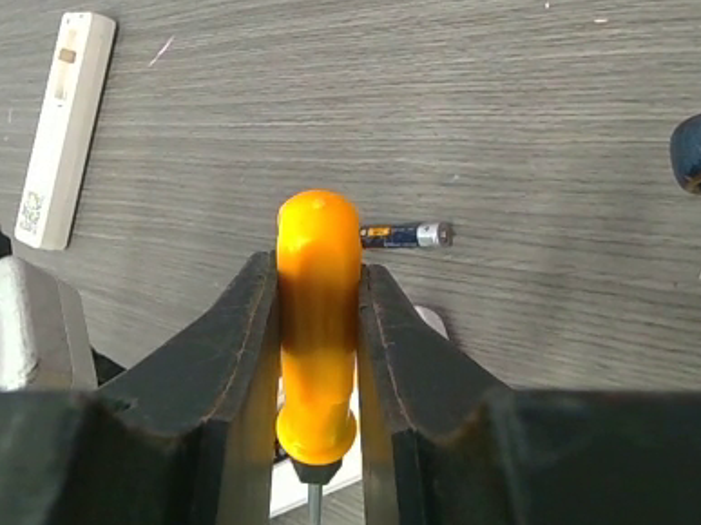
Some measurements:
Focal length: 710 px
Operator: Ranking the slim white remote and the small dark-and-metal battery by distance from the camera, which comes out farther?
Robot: It's the slim white remote.
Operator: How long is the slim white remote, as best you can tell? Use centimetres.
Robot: It measures roughly 15 centimeters.
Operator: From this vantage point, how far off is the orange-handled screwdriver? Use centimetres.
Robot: Its depth is about 13 centimeters.
